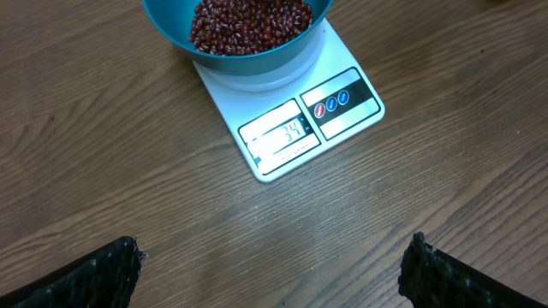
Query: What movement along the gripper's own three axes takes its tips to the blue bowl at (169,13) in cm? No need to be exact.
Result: 10 cm to the left, 8 cm up, 22 cm forward
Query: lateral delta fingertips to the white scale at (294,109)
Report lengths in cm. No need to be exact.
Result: 2 cm to the right
